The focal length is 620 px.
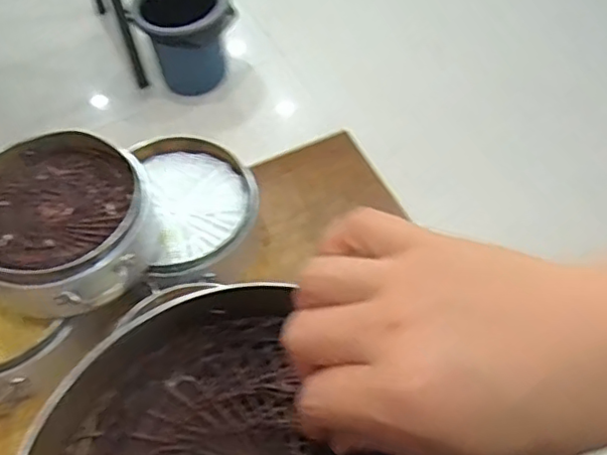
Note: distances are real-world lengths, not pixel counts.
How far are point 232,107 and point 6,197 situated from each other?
4.292 ft

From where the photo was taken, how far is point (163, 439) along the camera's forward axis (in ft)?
0.864

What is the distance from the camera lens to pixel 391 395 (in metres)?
0.196

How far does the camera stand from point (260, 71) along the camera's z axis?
2.145m

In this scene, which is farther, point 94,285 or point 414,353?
point 94,285

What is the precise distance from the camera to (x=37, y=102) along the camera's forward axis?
74.57 inches

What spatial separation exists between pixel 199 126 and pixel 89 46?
18.66 inches

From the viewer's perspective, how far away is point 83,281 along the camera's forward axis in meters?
0.606

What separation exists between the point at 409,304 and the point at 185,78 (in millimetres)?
1787

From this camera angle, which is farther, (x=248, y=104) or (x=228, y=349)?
(x=248, y=104)

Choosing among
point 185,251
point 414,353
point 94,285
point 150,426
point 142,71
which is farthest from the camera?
point 142,71

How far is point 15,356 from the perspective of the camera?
0.640 m

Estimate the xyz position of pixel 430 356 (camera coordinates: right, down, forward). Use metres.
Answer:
(0.040, 0.040, 0.195)

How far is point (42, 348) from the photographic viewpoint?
0.653 m

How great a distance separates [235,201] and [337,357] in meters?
0.532

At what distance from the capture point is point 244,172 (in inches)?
29.58

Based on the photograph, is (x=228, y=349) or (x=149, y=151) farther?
(x=149, y=151)

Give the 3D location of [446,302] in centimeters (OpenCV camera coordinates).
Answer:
(4.7, 2.5, 20.7)

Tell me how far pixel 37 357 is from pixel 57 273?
0.110m

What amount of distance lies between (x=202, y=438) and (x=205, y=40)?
1.687 meters

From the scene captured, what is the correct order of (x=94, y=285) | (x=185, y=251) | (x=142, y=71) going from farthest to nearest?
1. (x=142, y=71)
2. (x=185, y=251)
3. (x=94, y=285)

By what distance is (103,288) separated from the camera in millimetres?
612

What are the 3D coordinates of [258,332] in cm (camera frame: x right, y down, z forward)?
(-2.1, 4.9, 29.0)
